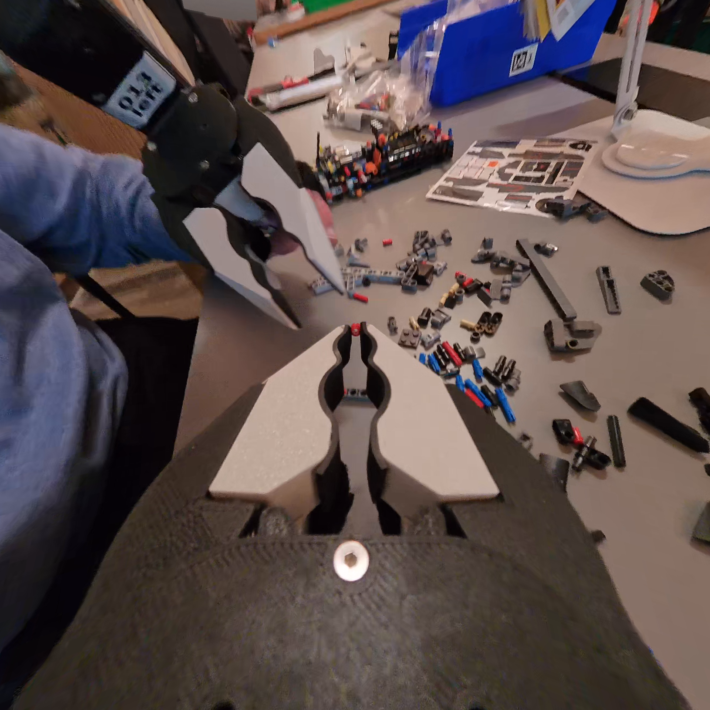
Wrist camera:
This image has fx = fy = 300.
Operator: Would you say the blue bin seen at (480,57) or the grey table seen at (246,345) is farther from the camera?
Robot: blue bin
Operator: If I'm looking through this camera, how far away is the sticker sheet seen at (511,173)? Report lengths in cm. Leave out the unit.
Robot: 35.9
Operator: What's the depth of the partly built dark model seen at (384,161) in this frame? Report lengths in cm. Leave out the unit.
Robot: 39.4
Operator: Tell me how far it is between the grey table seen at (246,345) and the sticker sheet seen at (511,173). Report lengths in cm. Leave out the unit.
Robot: 36.8
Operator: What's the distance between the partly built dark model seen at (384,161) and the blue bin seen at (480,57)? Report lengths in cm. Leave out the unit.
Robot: 27.8
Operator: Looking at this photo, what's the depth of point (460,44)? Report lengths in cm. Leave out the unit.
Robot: 45.1
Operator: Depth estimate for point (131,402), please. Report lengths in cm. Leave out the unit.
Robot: 34.3
